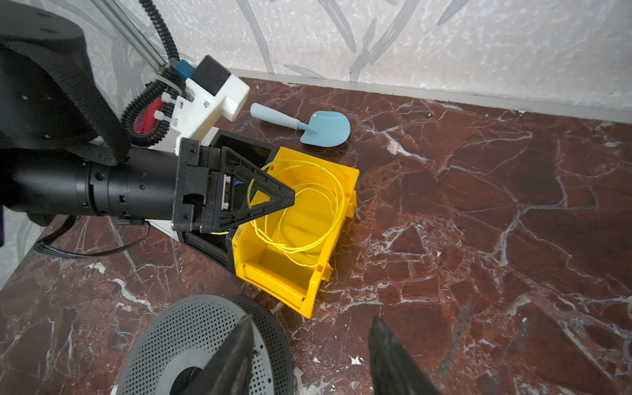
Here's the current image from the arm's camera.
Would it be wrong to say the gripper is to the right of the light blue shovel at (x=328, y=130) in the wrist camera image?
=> Yes
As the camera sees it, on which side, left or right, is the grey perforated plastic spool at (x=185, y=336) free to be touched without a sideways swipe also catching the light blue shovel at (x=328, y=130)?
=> Left
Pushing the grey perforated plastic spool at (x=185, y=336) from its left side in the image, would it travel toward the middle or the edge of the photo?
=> The middle
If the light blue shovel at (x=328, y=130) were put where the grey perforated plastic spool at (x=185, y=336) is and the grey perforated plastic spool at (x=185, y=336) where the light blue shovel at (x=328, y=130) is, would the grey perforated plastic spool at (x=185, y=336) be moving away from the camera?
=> Yes
